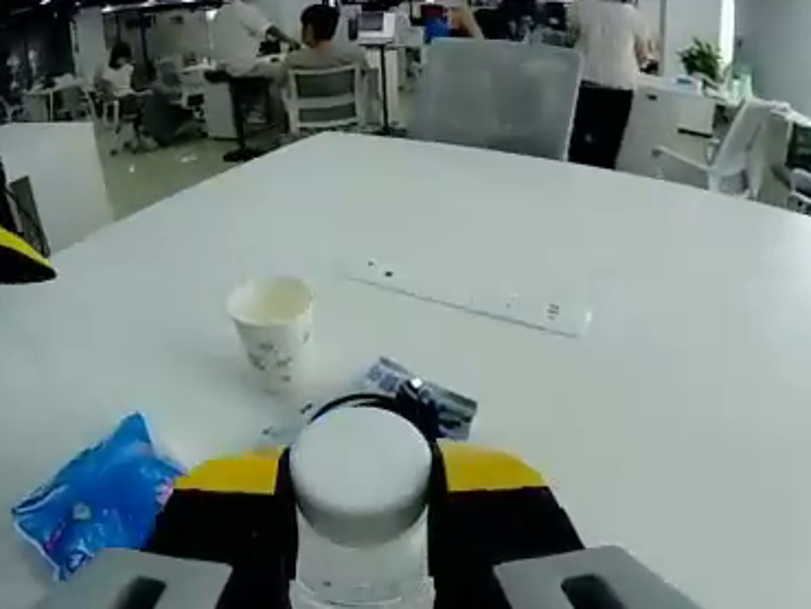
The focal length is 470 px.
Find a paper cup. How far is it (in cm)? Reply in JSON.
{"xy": [272, 309], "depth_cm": 39.9}
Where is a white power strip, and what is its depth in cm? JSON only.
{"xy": [549, 314], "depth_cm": 47.5}
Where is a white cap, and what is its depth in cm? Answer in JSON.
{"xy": [360, 463], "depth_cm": 9.6}
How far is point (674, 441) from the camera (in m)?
0.297
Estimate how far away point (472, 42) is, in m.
1.143
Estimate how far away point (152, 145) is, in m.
4.496
